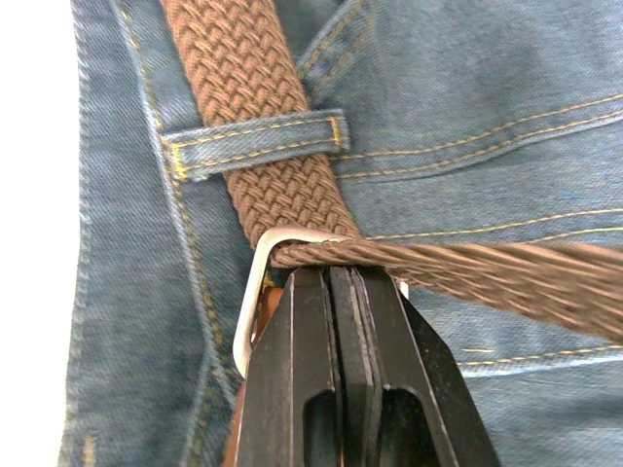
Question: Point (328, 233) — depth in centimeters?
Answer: 10 centimeters

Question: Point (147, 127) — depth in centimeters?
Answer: 12 centimeters

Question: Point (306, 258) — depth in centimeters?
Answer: 9 centimeters

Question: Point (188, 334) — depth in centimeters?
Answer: 11 centimeters

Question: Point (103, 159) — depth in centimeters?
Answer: 12 centimeters

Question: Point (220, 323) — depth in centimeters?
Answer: 10 centimeters

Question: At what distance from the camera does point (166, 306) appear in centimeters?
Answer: 11 centimeters

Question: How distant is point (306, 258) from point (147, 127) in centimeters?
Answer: 7 centimeters

